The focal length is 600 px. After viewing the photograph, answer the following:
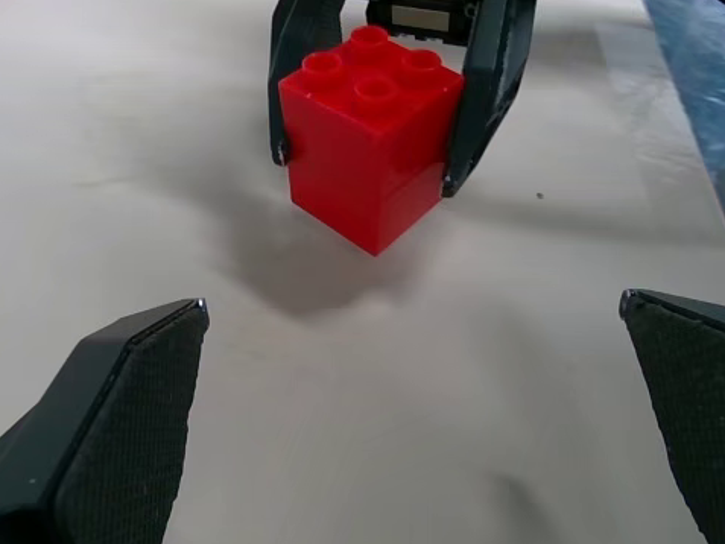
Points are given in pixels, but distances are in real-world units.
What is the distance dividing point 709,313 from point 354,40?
0.325 ft

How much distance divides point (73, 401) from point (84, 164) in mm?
154

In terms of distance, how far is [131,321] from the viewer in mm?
85

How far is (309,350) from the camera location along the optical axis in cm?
14.8

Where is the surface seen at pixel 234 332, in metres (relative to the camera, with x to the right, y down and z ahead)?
(-0.032, 0.015, 0.151)

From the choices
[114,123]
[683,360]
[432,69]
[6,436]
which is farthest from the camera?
[114,123]

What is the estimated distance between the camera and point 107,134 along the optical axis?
0.697 feet

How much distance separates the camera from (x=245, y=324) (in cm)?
15.3

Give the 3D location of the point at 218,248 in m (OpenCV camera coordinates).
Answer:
(-0.041, -0.007, 0.173)

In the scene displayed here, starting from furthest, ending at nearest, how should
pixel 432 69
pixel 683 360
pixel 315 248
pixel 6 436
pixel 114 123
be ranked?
pixel 114 123
pixel 315 248
pixel 432 69
pixel 683 360
pixel 6 436

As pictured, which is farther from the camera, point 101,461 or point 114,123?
point 114,123

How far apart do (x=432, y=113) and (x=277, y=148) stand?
4.2 cm

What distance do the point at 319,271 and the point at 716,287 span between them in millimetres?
118

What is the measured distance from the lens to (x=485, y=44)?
146 millimetres

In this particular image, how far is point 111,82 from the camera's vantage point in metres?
0.240

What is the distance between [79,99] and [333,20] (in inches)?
4.37

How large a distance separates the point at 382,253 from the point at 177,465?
0.102m

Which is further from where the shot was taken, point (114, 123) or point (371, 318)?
point (114, 123)

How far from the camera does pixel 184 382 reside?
0.090 meters

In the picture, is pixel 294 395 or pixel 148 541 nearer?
pixel 148 541

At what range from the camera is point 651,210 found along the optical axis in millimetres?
203

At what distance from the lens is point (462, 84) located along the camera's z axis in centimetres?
14.1

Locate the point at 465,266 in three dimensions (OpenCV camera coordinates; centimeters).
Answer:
(3.0, -0.2, 17.3)
